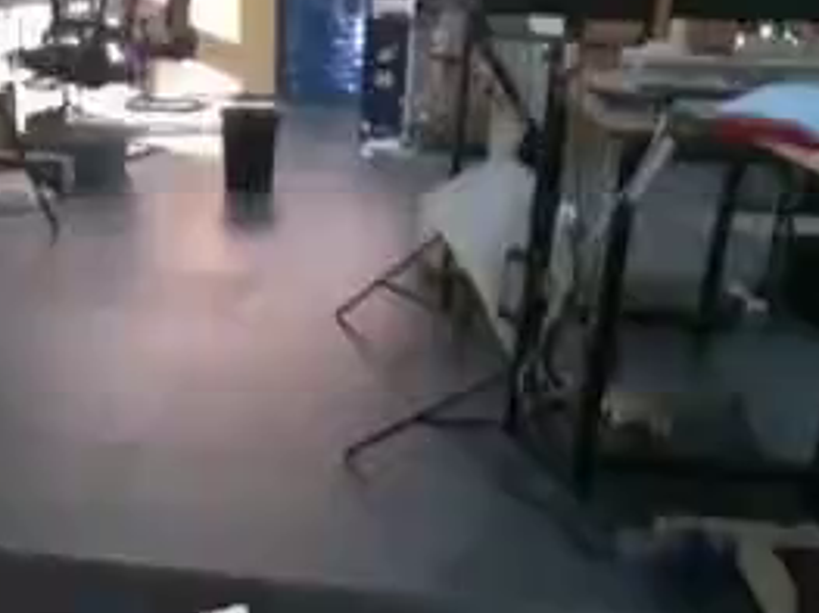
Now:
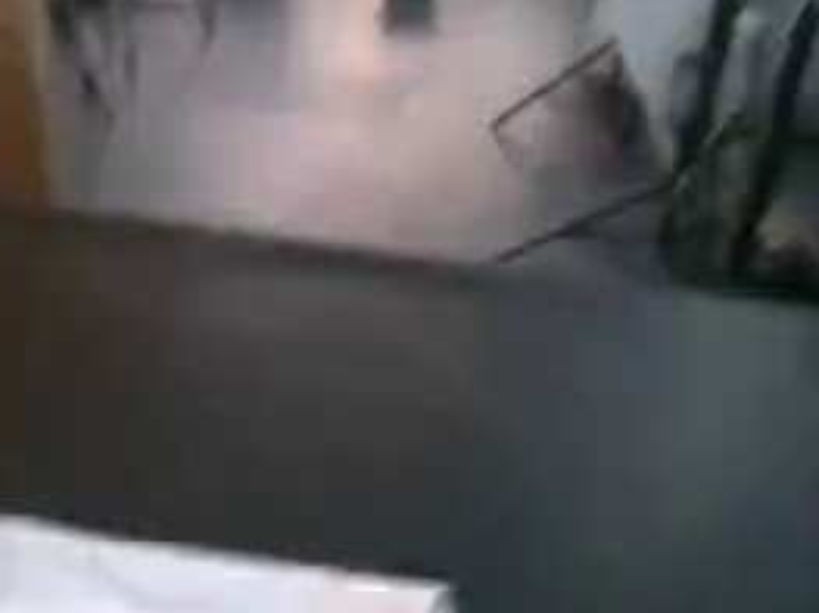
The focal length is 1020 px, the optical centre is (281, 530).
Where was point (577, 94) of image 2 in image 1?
[415, 283]
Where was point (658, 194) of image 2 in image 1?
[501, 380]
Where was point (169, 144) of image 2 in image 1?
[12, 345]
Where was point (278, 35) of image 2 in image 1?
[124, 235]
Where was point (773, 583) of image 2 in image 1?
out of view
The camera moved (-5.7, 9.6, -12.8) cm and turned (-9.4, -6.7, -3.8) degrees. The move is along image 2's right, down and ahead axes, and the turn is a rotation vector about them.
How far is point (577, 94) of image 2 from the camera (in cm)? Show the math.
In image 1: (415, 283)
Lens distortion: small
Corrected for the turn = (415, 283) rotated by (9.4, 6.7, 3.8) degrees = (574, 103)
Disparity in y = 103 − 94 = 9 px, too small to triangulate
Estimated depth ≈ 362.6 cm
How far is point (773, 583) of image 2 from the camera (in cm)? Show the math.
In image 1: out of view, so can't triangulate
Estimated depth ≈ 35.9 cm
